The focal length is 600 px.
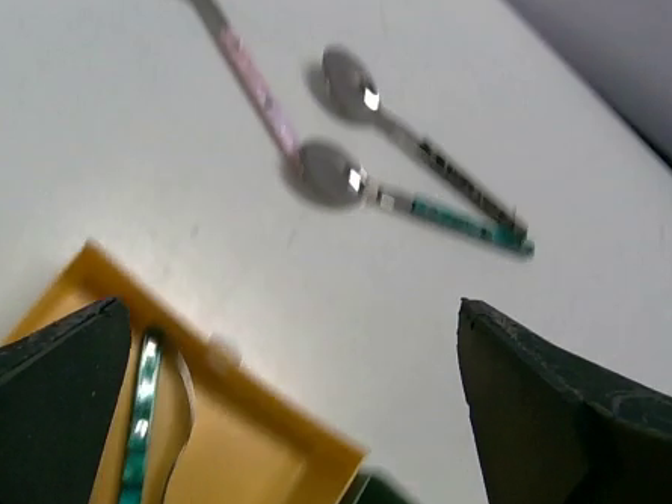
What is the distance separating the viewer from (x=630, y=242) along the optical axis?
53.4 cm

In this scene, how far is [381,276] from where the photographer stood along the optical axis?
0.42 metres

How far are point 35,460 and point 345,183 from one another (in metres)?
0.32

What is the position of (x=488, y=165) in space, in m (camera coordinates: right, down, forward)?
(0.123, -0.070, 0.482)

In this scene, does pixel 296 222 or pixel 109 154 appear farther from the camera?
pixel 296 222

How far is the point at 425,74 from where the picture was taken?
47.4 centimetres

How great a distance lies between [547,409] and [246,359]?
11.32 inches

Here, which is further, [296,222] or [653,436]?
[296,222]

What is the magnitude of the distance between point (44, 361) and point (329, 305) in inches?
11.71

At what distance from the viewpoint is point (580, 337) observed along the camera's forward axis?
484mm

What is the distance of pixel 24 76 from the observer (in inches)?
13.45

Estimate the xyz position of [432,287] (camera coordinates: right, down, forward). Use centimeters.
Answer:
(7.0, 2.6, 43.3)

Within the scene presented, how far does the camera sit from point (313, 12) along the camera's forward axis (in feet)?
1.45

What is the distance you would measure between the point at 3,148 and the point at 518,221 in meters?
0.37

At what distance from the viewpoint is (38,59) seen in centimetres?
34.7

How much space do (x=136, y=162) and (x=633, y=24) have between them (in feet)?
1.38

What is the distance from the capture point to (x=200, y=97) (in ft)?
1.27

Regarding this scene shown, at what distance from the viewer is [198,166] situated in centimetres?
37.6

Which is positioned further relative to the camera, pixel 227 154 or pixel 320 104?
pixel 320 104

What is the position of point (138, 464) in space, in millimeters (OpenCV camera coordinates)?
(-107, 114, 315)

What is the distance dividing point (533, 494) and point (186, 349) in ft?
0.83

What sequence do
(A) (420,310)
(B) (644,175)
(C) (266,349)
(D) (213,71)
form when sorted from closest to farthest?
(C) (266,349)
(D) (213,71)
(A) (420,310)
(B) (644,175)

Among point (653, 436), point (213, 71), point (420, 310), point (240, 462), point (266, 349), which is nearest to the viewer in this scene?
point (653, 436)
